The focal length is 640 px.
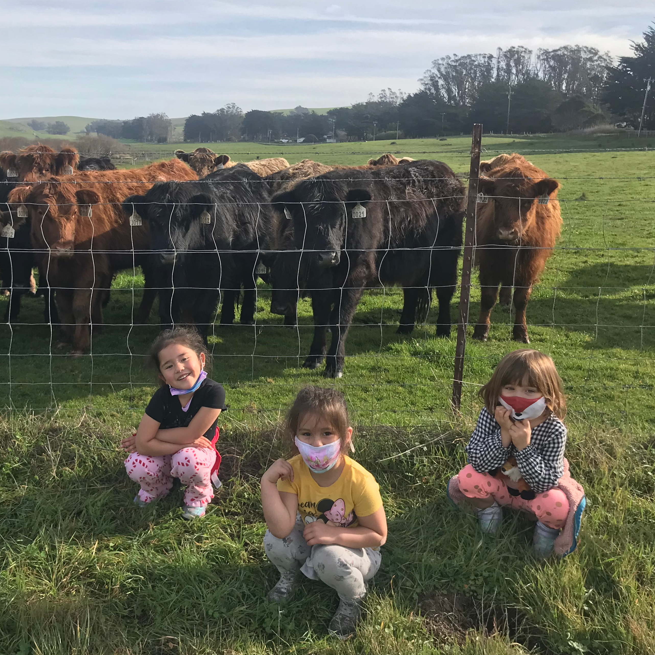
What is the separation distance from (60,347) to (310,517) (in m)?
5.52

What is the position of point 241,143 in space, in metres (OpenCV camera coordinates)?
(-9.30, -19.93, 69.00)

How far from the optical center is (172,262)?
704 centimetres

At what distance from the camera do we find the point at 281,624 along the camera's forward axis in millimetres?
2879

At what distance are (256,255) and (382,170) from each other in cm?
192

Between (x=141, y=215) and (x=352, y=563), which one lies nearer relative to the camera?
(x=352, y=563)

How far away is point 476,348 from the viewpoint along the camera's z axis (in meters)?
7.35

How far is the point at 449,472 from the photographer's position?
3.97 meters

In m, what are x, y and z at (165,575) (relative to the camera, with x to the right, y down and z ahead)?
(-0.81, 1.24, 3.16)

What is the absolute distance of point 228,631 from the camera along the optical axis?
9.33 ft

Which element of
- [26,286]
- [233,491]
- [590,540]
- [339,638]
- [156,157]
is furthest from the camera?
[156,157]

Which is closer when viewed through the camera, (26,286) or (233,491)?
(233,491)

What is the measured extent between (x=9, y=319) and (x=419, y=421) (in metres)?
6.00

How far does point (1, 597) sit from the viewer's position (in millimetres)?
2968

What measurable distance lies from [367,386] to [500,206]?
280cm

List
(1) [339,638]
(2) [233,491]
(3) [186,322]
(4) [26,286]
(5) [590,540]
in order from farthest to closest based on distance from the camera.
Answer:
(4) [26,286], (3) [186,322], (2) [233,491], (5) [590,540], (1) [339,638]

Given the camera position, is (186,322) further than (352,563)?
Yes

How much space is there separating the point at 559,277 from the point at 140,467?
27.8 feet

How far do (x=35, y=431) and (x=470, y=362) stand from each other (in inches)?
171

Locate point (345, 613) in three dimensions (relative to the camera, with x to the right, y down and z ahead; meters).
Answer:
(0.08, 1.30, 2.88)

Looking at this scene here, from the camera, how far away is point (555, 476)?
319 cm

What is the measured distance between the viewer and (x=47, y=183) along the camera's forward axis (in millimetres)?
7403

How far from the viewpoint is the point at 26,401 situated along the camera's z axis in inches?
236
